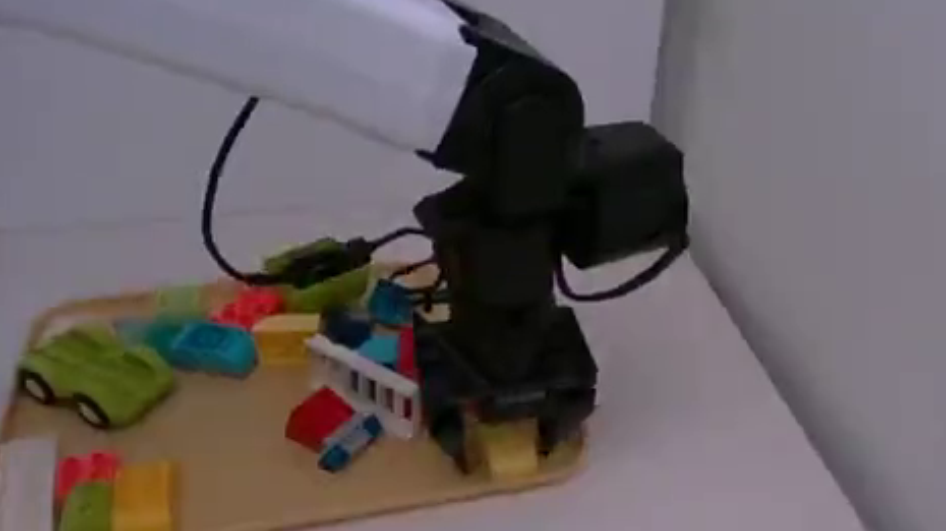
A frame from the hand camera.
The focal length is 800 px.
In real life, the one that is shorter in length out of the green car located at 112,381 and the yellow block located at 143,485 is the yellow block.
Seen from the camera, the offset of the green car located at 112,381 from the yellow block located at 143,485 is 5.3cm to the left, 6.4cm up and 5.8cm forward.
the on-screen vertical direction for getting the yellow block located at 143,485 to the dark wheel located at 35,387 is up
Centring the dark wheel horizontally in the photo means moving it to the right.
